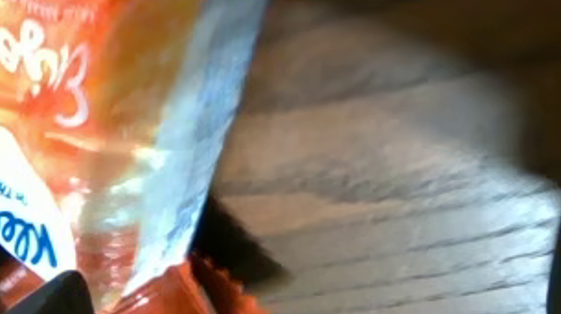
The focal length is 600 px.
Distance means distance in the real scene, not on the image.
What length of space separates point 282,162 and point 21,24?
0.173ft

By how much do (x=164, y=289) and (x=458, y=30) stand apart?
0.078m

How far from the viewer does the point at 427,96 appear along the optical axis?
0.317 feet

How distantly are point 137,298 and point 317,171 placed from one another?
4.7cm

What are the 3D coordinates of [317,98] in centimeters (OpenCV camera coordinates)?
(0.7, -1.1, 10.7)

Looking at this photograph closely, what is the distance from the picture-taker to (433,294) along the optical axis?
0.377 ft

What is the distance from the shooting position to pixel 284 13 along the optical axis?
10.2cm

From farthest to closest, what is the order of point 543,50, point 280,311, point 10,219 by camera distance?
1. point 280,311
2. point 10,219
3. point 543,50

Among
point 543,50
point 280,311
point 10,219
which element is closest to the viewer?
point 543,50

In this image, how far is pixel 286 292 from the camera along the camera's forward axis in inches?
5.25

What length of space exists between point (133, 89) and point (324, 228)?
0.051 metres

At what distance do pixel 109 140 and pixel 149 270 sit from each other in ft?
0.109

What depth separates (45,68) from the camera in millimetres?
90

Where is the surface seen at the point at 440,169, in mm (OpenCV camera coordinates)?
(27, 2, 102)

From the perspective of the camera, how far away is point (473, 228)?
0.341ft

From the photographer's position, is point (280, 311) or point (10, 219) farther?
point (280, 311)

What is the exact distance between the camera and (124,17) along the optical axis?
0.266ft

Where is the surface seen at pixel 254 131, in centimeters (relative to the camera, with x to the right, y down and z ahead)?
(-0.5, -0.5, 11.7)

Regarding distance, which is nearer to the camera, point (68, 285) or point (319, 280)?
point (68, 285)

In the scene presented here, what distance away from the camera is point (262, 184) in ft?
0.402

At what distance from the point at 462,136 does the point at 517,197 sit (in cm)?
1.3

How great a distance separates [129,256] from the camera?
10.8 centimetres

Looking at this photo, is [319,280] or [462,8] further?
[319,280]
